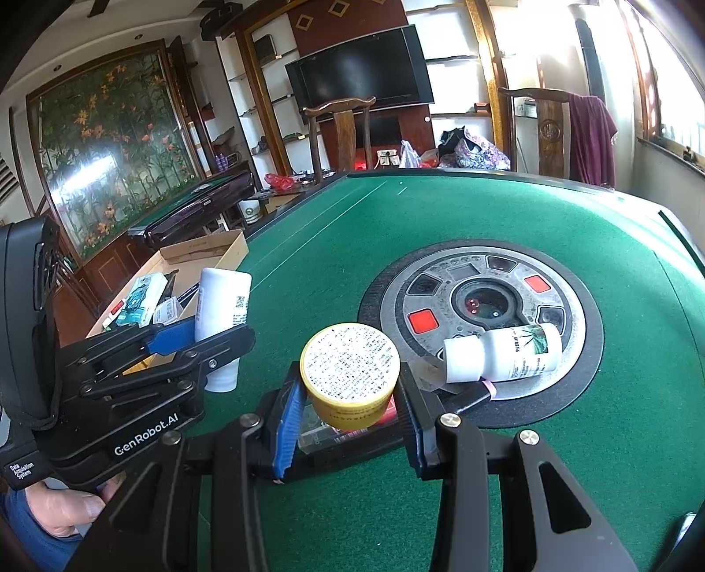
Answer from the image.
Q: Is point column 506, row 166 nearer to the camera than point column 345, row 248, or the other way round? Tell me briefly.
A: Point column 345, row 248 is closer.
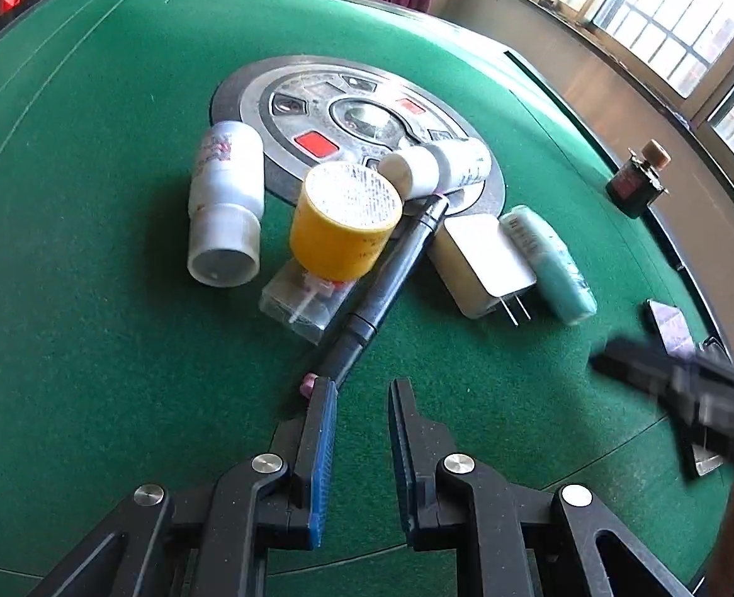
Q: Is point column 561, row 156 nearer to the camera than point column 583, row 398, or the other way round? Tell me briefly.
A: Point column 583, row 398 is closer.
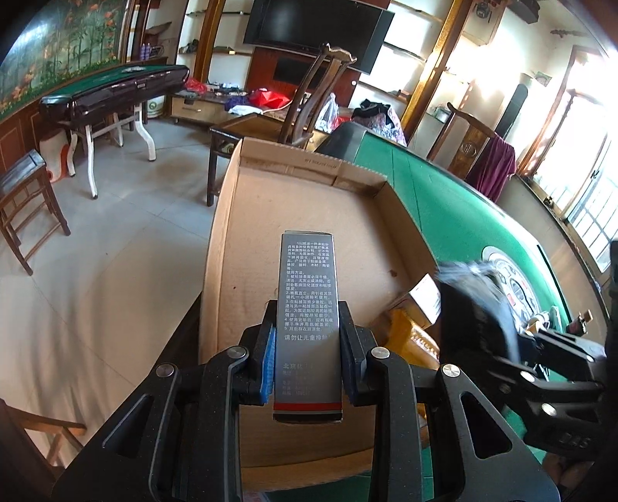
Q: Is point column 412, row 329 nearer to the camera than point column 248, row 151, or the other way round? Tell me briefly.
A: Point column 412, row 329 is closer.
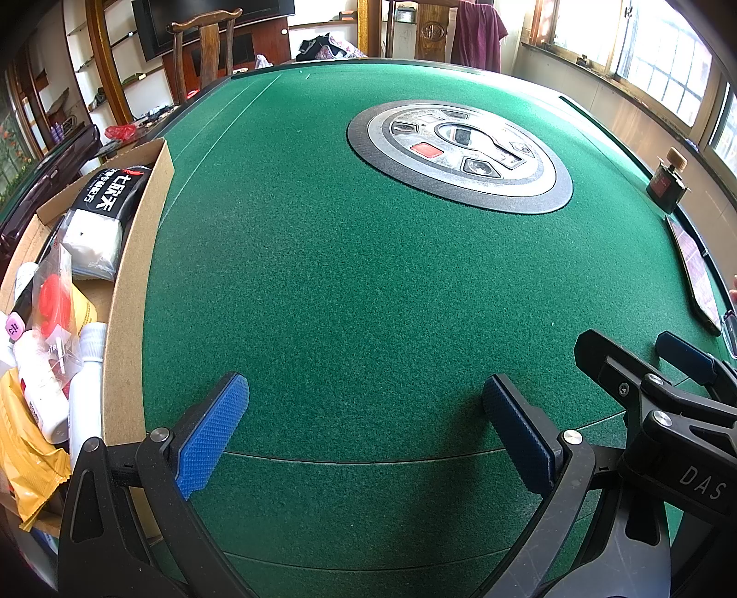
Q: Is point column 586, row 413 nearer to the camera than point column 330, row 89, or the other way round? Tell me briefly.
A: Point column 586, row 413 is closer.
